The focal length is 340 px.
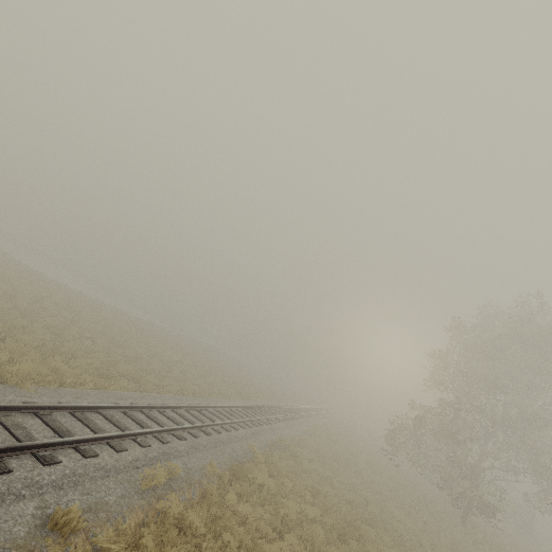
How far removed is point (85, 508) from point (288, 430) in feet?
64.4

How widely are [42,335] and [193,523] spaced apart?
42.6 ft

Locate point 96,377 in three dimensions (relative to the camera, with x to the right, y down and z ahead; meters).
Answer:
(-7.51, 4.32, 14.17)

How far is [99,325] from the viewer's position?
1015 inches

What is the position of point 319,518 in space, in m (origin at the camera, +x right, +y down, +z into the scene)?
(1.57, 8.81, 12.06)

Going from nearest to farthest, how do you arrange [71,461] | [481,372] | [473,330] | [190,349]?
[71,461] < [481,372] < [473,330] < [190,349]

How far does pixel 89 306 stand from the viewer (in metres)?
33.5

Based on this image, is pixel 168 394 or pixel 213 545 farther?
pixel 168 394

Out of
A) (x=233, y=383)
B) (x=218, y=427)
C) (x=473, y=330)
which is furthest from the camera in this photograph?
(x=233, y=383)

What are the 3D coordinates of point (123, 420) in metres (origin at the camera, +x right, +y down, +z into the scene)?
(-4.91, 4.67, 10.84)

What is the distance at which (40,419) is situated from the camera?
8300mm

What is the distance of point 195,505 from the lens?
8.82 meters

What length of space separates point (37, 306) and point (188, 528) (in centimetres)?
1996

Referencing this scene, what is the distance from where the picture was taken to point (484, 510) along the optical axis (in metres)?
21.6

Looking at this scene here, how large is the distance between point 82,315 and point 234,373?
2069 centimetres

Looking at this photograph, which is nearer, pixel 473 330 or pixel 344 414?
pixel 473 330

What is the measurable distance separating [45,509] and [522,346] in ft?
94.2

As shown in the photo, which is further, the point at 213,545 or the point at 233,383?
the point at 233,383

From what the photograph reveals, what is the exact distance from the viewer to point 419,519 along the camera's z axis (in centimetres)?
1895
